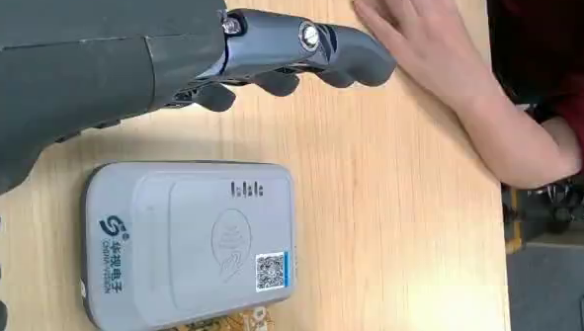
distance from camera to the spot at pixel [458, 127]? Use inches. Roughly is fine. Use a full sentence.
From the viewpoint of this photo, the spot at pixel [458, 127] is 20 inches away.

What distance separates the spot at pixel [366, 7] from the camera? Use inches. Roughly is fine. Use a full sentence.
From where the picture was taken, the spot at pixel [366, 7] is about 16 inches away.

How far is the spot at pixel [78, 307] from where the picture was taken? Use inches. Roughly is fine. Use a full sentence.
The spot at pixel [78, 307] has a depth from the camera of 9 inches.

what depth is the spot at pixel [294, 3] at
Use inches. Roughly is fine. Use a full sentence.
In this image, the depth of the spot at pixel [294, 3] is roughly 14 inches.

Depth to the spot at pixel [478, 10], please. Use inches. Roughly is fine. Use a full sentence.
The spot at pixel [478, 10] appears at a camera distance of 22 inches.

